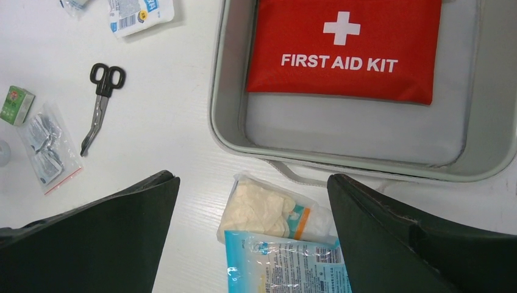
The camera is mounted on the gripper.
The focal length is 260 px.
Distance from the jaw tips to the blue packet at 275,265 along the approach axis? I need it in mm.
5 millimeters
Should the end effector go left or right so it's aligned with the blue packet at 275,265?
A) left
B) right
B) right
